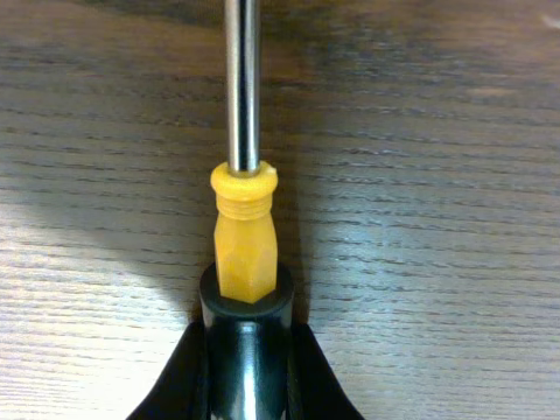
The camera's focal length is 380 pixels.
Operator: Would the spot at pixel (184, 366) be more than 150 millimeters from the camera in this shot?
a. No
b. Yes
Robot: a. No
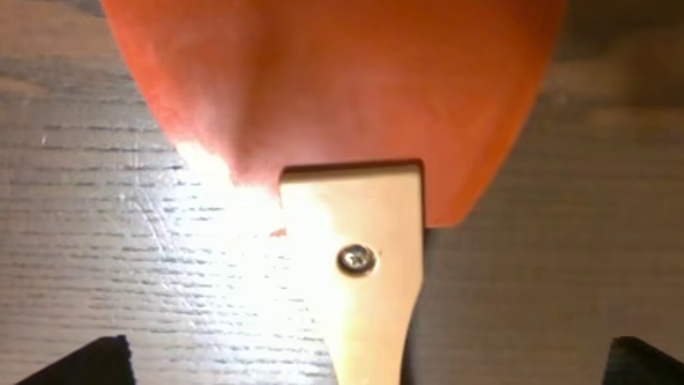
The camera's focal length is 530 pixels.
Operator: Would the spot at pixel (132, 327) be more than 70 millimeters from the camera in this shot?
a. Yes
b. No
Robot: a. Yes
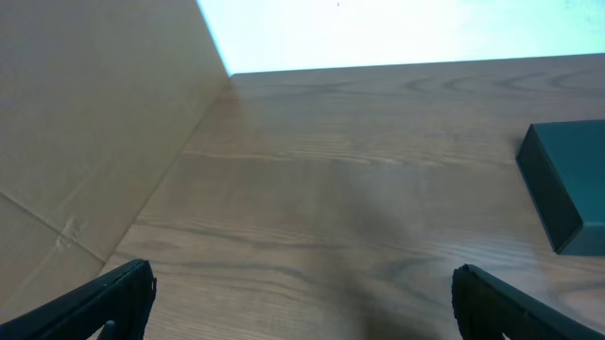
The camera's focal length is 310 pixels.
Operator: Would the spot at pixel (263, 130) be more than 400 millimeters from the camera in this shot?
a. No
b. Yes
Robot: b. Yes
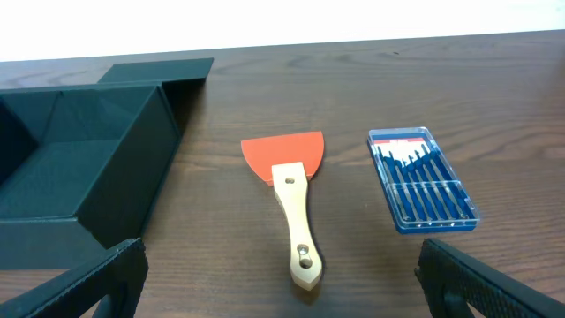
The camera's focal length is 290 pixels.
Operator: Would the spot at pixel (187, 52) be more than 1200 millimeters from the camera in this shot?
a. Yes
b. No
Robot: b. No
